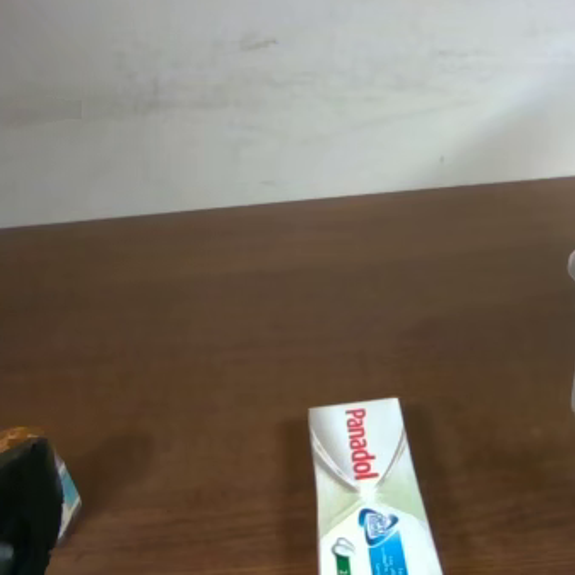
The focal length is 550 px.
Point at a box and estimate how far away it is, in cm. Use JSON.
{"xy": [373, 521], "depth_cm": 23.9}
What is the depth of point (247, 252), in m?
0.52
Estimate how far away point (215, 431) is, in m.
0.33
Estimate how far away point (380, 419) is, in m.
0.29
